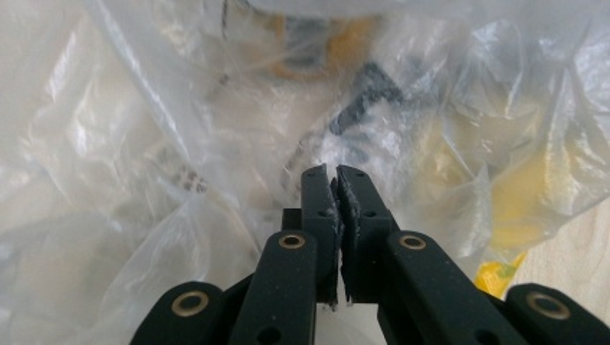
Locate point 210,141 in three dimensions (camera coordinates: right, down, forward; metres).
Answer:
(-0.037, -0.012, 0.123)

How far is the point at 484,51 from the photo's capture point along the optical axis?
13.9 cm

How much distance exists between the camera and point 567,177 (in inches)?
4.63

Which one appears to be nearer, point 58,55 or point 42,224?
point 42,224

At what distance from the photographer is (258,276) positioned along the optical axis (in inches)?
2.43

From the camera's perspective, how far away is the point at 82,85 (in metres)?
0.121

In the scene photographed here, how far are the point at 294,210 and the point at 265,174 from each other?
0.107 ft

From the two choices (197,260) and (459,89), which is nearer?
(197,260)

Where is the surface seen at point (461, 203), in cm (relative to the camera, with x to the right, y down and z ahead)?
(5.9, 1.2, 11.7)

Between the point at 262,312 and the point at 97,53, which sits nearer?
the point at 262,312

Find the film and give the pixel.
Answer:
(216, 144)

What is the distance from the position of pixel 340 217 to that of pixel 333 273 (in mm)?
16

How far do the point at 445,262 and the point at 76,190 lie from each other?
0.388ft

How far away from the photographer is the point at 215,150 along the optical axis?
0.398ft

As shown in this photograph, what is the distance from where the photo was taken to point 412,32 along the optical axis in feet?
0.459

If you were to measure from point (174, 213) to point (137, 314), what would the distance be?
33mm

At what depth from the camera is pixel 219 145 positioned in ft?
0.403

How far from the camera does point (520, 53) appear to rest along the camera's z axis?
140 mm
